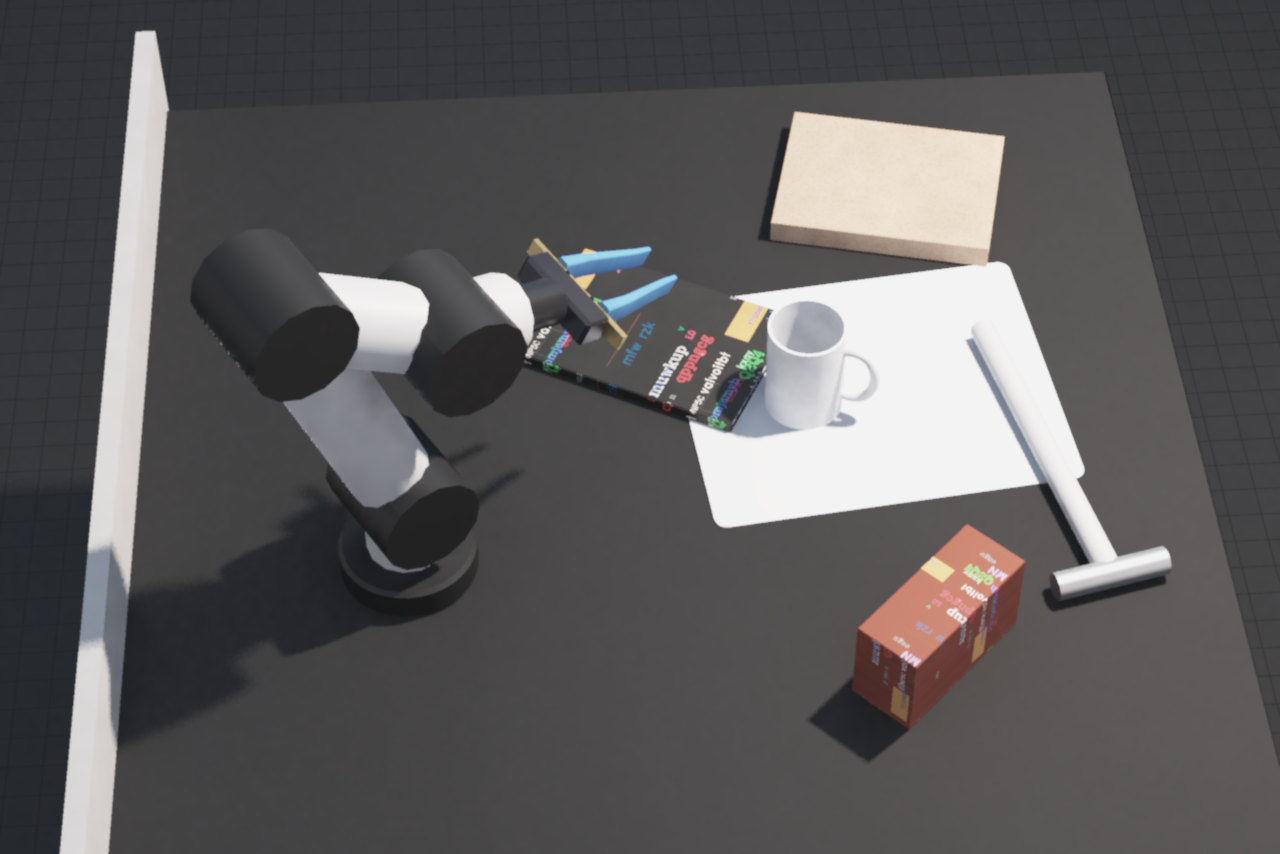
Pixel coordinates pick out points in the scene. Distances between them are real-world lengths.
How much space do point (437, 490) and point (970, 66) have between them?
7.236ft

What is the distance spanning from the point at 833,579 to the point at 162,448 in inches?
26.19

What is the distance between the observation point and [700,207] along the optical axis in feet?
9.698

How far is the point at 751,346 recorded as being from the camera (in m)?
2.805

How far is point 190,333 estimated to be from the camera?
283.8cm

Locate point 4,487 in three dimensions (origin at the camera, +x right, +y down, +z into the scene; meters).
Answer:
(-0.883, 0.084, 3.913)

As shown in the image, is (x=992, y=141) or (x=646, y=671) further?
(x=992, y=141)

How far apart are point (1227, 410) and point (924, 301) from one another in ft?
4.155

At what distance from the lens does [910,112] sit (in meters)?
3.053

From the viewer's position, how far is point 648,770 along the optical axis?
8.149 ft

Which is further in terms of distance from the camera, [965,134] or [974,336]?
[965,134]

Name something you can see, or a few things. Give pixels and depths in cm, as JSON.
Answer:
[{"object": "box", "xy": [937, 626], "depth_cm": 247.2}, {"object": "mug", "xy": [810, 364], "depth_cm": 267.7}]

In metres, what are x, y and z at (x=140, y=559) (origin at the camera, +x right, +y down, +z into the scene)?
(-0.469, 0.124, 2.644)

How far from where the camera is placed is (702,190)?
2.973 metres

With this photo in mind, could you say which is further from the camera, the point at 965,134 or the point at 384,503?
the point at 965,134

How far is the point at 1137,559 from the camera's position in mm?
2604

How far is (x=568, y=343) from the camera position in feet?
9.213

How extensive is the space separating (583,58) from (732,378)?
182.2cm
